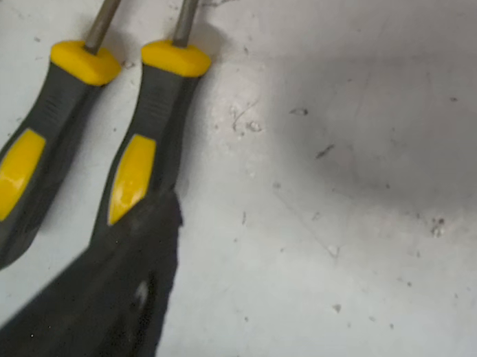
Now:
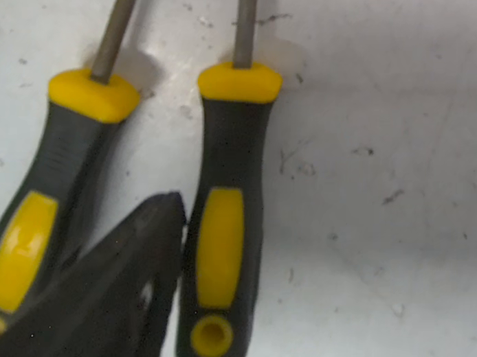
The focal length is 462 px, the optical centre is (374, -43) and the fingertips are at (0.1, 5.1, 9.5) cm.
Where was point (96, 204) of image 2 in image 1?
[76, 148]
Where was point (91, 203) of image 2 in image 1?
[73, 147]
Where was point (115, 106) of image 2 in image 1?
[99, 73]
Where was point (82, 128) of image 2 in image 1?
[73, 87]
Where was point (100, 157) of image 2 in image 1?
[83, 111]
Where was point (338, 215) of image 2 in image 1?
[281, 167]
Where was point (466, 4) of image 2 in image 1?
out of view
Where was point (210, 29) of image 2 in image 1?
[175, 11]
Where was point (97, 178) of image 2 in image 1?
[78, 127]
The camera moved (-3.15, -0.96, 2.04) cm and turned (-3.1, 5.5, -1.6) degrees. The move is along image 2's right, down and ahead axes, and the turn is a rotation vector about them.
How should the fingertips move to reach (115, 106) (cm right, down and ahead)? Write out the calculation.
Match in image 1: (99, 73)
Lens distortion: small
Corrected for the turn = (99, 73) rotated by (3.1, -5.5, 1.6) degrees = (36, 45)
Disparity in x = 36 − 115 = -79 px
Pixels from centre = 36 − 374 = -338 px
Depth = (focal length × move right − pixels from centre × move ahead) ÷ disparity = (462 × (-3.15) − (-338) × 2.04) ÷ (-79) = (-1455.3 − (-689.52)) ÷ (-79) = -765.78 ÷ (-79) = 9.7 cm
Right of the camera ≈ -5.4 cm
Down from the camera ≈ 2.9 cm
Offset = (right, down, depth) − fingertips = (-5.4, 2.9, 9.7) − (0.1, 5.1, 9.5) = (-5.5, -2.2, 0.2) cm
Between the fingers? no
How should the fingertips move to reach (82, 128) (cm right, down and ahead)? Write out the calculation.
Match in image 1: (73, 87)
Lens distortion: small
Corrected for the turn = (73, 87) rotated by (3.1, -5.5, 1.6) degrees = (7, 59)
Disparity in x = 7 − 82 = -75 px
Pixels from centre = 7 − 374 = -367 px
Depth = (focal length × move right − pixels from centre × move ahead) ÷ disparity = (462 × (-3.15) − (-367) × 2.04) ÷ (-75) = (-1455.3 − (-748.68)) ÷ (-75) = -706.62 ÷ (-75) = 9.4 cm
Right of the camera ≈ -5.9 cm
Down from the camera ≈ 3.3 cm
Offset = (right, down, depth) − fingertips = (-5.9, 3.3, 9.4) − (0.1, 5.1, 9.5) = (-6.0, -1.8, -0.1) cm
Between the fingers? no
